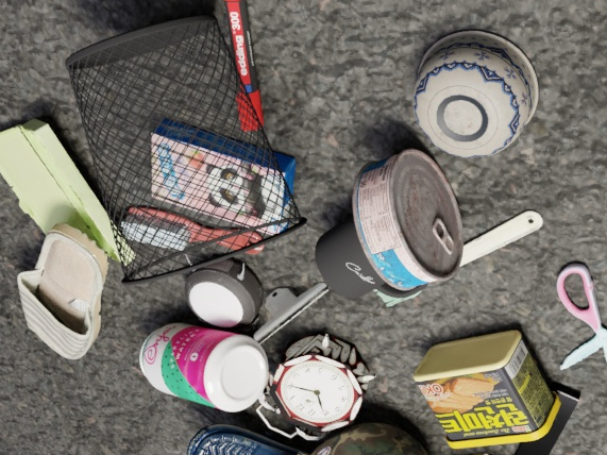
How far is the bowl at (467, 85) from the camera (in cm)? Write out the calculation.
Edges: (474, 29), (474, 157)
True size ≈ 11.6 cm
Size in pixels = 157 − 29 = 128 px
Focal length ≈ 980 px
Distance from the camera = focal length × true size ÷ size in pixels = 980 × 11.6 ÷ 128 = 88.8 cm
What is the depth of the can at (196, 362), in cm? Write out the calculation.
Edges: (141, 347), (266, 384)
True size ≈ 15.6 cm
Size in pixels = √((266 − 141)² + (384 − 347)²) = 130 px
Distance from the camera = focal length × true size ÷ size in pixels = 980 × 15.6 ÷ 130 = 117.6 cm
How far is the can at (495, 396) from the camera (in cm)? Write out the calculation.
Edges: (462, 338), (518, 442)
True size ≈ 13.1 cm
Size in pixels = √((518 − 462)² + (442 − 338)²) = 118 px
Distance from the camera = focal length × true size ÷ size in pixels = 980 × 13.1 ÷ 118 = 108.8 cm
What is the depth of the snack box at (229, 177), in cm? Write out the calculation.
Edges: (151, 157), (290, 198)
True size ≈ 15.5 cm
Size in pixels = √((290 − 151)² + (198 − 157)²) = 145 px
Distance from the camera = focal length × true size ÷ size in pixels = 980 × 15.5 ÷ 145 = 104.8 cm
